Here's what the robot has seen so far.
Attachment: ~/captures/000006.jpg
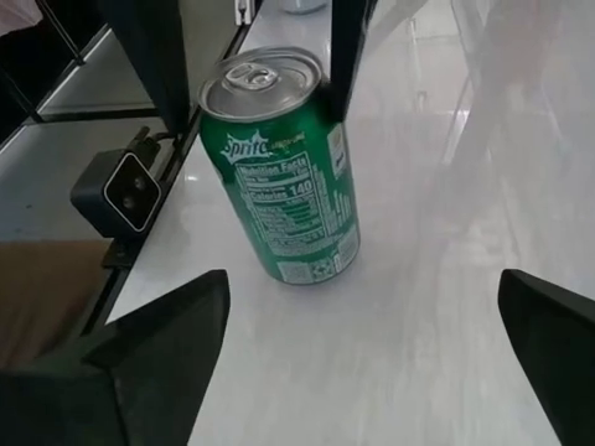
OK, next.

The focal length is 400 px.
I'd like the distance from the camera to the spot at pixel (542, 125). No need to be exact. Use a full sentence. The distance between the lens and the spot at pixel (542, 125) is 11 inches.
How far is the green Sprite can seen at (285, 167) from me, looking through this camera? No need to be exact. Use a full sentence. From where the picture was taken, the green Sprite can seen at (285, 167) is about 7 inches away.
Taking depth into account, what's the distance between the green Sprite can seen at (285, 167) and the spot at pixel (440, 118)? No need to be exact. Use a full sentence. Taking depth into account, the green Sprite can seen at (285, 167) and the spot at pixel (440, 118) are 8 inches apart.
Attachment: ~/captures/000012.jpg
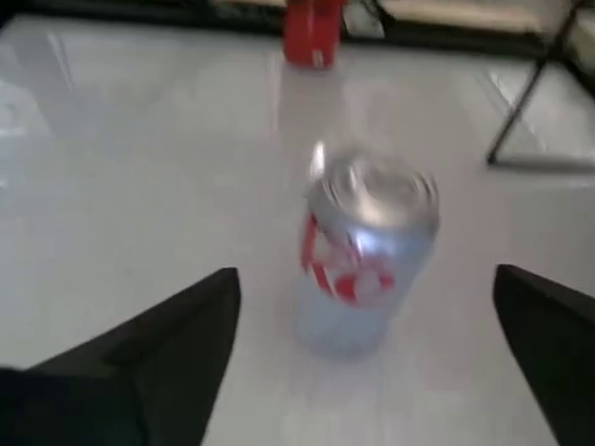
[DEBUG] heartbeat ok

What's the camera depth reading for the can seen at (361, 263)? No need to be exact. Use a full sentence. Looking through the camera, the can seen at (361, 263) is about 7 inches away.
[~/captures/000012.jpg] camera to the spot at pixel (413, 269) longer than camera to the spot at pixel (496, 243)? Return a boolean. false
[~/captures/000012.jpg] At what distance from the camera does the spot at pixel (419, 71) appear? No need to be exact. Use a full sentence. From the lens, the spot at pixel (419, 71) is about 20 inches away.
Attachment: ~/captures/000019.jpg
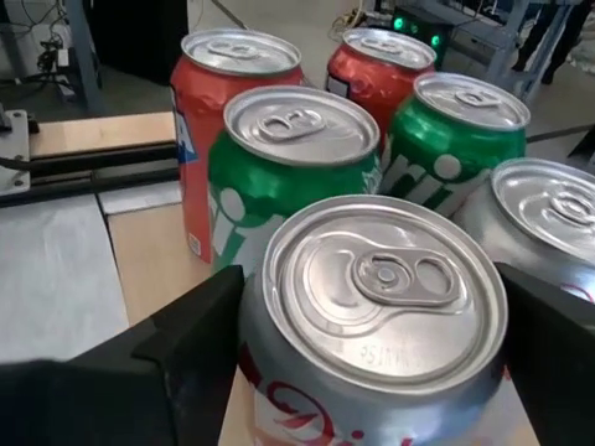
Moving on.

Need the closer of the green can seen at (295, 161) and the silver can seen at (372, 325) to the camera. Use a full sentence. Checking the green can seen at (295, 161) against the silver can seen at (372, 325), the one with less depth is the silver can.
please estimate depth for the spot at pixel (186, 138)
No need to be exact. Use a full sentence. The distance from the camera to the spot at pixel (186, 138) is 8 inches.
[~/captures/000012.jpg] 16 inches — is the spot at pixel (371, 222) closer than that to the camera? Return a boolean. true
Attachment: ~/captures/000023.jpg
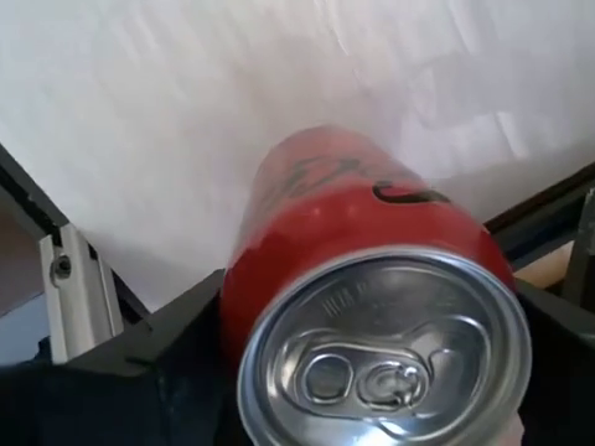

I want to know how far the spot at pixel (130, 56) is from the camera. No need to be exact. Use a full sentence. The camera sees the spot at pixel (130, 56) at a depth of 7 inches.
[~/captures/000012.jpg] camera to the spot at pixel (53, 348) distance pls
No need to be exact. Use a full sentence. The depth of the spot at pixel (53, 348) is 10 inches.
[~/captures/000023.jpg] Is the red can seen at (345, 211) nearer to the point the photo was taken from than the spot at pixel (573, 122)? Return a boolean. true
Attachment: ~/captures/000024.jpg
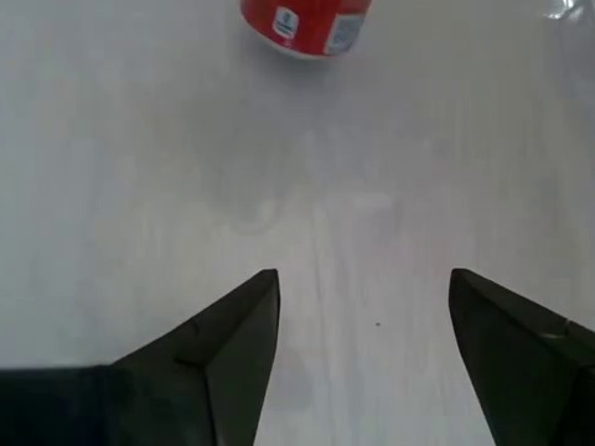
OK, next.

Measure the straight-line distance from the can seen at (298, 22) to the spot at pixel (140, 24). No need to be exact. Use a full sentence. The distance of the can seen at (298, 22) from the spot at pixel (140, 24) is about 3 inches.
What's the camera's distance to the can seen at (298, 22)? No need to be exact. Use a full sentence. From the viewpoint of this photo, the can seen at (298, 22) is 8 inches away.
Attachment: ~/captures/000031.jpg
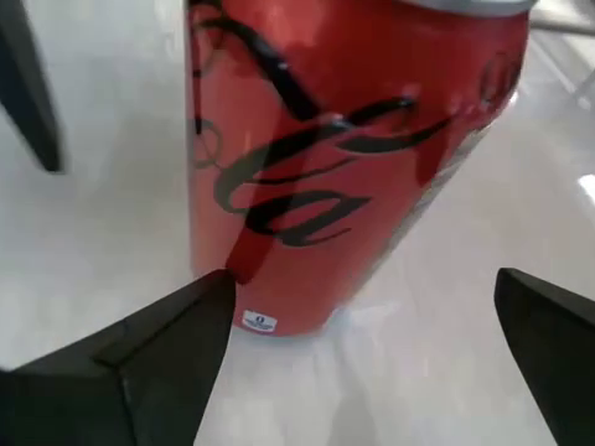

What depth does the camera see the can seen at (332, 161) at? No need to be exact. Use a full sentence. The image puts the can seen at (332, 161) at a depth of 3 inches.
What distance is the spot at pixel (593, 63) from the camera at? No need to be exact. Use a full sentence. The camera sees the spot at pixel (593, 63) at a depth of 13 inches.
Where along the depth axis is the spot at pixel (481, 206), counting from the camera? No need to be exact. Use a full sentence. From the viewpoint of this photo, the spot at pixel (481, 206) is 8 inches away.
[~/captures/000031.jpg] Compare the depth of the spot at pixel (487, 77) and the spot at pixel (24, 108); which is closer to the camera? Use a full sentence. Of the spot at pixel (487, 77) and the spot at pixel (24, 108), nearest the camera position is the spot at pixel (487, 77).
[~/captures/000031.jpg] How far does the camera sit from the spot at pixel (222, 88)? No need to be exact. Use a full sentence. Relative to the camera, the spot at pixel (222, 88) sits at a depth of 3 inches.
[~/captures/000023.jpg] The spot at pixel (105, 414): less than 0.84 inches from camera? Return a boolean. false
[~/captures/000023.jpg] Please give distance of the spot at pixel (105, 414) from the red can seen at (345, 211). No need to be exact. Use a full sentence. The direct distance between the spot at pixel (105, 414) and the red can seen at (345, 211) works out to 2 inches.
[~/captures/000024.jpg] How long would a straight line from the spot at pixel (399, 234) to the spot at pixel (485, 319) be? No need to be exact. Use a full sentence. A straight line from the spot at pixel (399, 234) to the spot at pixel (485, 319) would be 6 inches long.
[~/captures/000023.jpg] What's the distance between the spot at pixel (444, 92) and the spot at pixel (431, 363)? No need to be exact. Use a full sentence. The direct distance between the spot at pixel (444, 92) and the spot at pixel (431, 363) works out to 5 inches.
